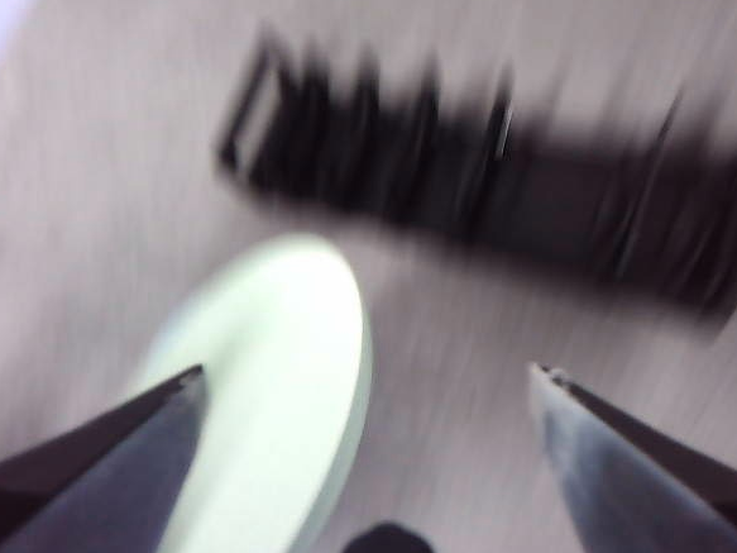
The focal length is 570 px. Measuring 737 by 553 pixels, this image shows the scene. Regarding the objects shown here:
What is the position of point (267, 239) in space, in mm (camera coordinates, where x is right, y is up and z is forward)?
(-96, 35, 540)

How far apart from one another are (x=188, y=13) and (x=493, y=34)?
14.37 inches

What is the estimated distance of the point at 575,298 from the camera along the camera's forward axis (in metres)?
0.423

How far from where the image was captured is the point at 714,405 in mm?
373

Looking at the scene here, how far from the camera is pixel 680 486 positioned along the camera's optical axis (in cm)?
8.3

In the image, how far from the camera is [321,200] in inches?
19.50

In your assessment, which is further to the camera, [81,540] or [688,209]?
[688,209]

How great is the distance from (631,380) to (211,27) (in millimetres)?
562

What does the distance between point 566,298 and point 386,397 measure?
0.525 ft

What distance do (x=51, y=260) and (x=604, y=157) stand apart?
22.40 inches

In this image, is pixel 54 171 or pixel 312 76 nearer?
pixel 312 76

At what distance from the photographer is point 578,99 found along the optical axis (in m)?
0.466

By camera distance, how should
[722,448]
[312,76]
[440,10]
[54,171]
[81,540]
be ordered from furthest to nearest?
[54,171], [440,10], [312,76], [722,448], [81,540]

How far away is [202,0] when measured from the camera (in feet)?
2.165

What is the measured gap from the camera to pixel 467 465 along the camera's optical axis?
1.376 feet

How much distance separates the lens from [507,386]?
0.424 m

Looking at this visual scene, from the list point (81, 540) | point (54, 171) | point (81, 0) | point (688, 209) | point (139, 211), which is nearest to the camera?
point (81, 540)

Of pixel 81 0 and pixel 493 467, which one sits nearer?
pixel 493 467

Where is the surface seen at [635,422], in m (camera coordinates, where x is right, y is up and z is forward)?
(0.050, -0.027, 0.106)

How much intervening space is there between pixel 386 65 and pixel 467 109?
0.330ft

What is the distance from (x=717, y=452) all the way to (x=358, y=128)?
36.1 cm

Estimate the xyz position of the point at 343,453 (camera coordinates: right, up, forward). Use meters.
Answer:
(-0.011, -0.081, 0.262)

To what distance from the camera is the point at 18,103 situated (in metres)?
0.731
